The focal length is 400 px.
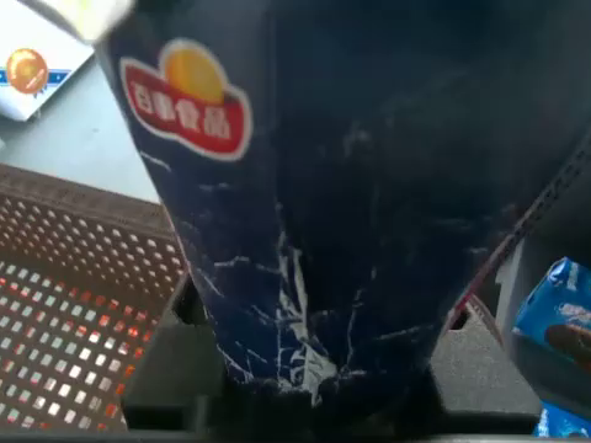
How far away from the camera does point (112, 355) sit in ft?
0.798

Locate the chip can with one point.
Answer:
(309, 211)

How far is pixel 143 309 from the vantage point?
0.258 meters

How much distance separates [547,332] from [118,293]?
48.0cm

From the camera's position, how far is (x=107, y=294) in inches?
10.32

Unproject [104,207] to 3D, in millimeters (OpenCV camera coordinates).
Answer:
(-105, -8, 216)

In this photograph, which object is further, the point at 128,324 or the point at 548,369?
the point at 548,369

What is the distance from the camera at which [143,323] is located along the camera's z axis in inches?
10.00

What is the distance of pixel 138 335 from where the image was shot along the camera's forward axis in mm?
250

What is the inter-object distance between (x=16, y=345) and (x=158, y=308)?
9.6cm

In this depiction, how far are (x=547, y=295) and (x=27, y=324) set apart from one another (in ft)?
1.681

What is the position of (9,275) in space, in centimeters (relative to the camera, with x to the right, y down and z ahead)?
(-20.4, 3.8, 27.4)

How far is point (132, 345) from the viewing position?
246 millimetres

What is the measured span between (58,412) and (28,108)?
1.027 meters

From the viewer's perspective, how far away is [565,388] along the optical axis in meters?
0.473

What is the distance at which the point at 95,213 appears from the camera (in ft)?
0.704
